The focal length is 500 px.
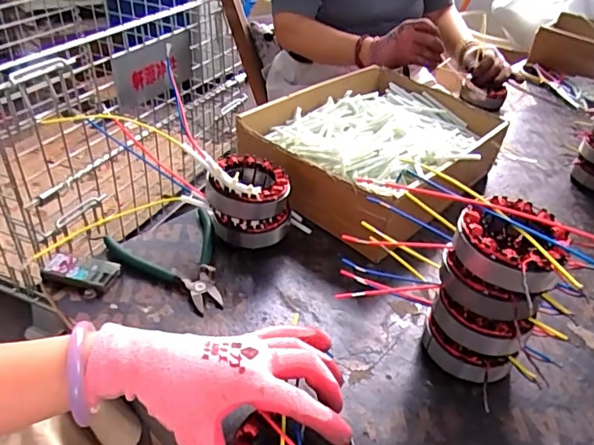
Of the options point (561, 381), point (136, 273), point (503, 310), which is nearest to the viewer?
point (503, 310)

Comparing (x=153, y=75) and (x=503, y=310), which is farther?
(x=153, y=75)

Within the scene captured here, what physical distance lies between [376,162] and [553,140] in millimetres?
449

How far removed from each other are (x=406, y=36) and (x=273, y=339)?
2.133ft

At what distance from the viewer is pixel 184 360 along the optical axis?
0.35m

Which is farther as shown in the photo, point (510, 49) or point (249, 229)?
point (510, 49)

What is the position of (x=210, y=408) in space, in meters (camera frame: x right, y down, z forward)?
(-0.058, 0.126, 0.345)

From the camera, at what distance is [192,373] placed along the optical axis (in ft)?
1.13

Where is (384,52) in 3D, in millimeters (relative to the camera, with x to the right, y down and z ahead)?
(159, -308, 893)

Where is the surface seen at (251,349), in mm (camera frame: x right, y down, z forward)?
(-32, 92, 368)

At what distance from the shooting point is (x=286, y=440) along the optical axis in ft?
1.16

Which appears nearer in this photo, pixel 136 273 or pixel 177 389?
pixel 177 389

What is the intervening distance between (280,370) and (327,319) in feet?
0.46

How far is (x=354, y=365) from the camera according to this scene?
0.45 m

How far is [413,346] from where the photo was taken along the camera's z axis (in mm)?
476

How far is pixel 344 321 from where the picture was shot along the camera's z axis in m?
0.50

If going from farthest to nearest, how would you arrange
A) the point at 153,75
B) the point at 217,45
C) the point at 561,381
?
the point at 217,45
the point at 153,75
the point at 561,381

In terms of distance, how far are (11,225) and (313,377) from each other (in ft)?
2.80

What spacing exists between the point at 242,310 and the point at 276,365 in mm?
143

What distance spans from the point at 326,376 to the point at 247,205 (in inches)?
8.02

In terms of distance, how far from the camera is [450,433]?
406mm

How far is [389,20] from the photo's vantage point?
107.2cm

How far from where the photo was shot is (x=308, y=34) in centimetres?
99.4
